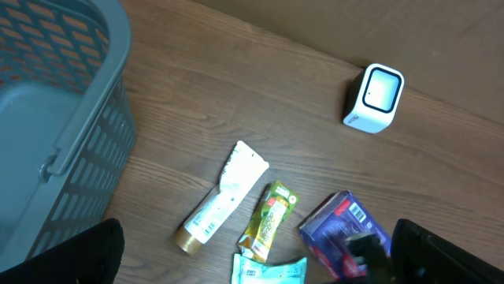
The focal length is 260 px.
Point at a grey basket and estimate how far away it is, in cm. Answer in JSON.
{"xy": [68, 131], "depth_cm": 19.7}
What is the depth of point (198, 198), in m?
0.469
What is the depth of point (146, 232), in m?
0.437
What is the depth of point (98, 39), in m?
0.283
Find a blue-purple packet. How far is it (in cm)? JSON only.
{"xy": [342, 219], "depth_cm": 45.2}
